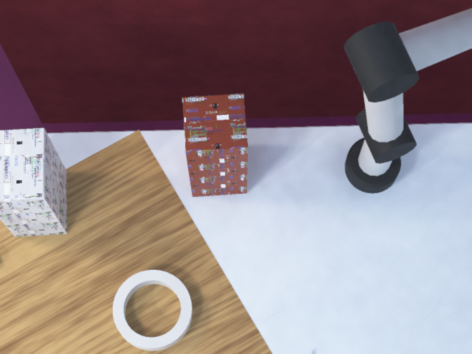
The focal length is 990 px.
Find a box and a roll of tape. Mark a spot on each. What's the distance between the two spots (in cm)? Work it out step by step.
Box: at (32, 184), depth: about 120.6 cm
Roll of tape: at (135, 285), depth: about 131.7 cm
Offset across the image: about 17.8 cm
Depth offset = 131.7 - 120.6 = 11.1 cm
Total distance = sqrt(offset across the image^2 + depth offset^2) = sqrt(17.8^2 + 11.1^2) = 21.0 cm
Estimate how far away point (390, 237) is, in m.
1.362
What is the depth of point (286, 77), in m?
1.867
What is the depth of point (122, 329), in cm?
129.9
